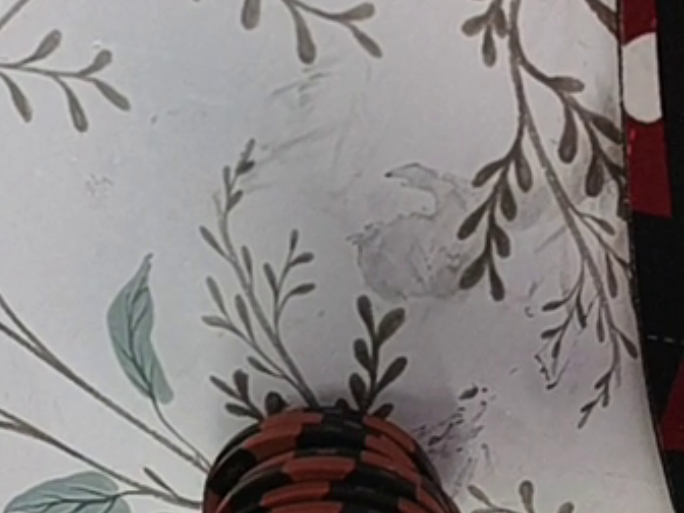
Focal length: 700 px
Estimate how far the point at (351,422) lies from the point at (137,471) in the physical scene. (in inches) 2.0
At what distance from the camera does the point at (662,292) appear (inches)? 4.3
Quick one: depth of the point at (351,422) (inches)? 4.4
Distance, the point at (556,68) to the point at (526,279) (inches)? 1.4
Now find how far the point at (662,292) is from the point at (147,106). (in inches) 3.6
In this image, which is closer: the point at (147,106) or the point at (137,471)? point at (147,106)
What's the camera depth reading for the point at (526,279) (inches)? 4.5
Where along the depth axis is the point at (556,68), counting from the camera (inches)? 4.1
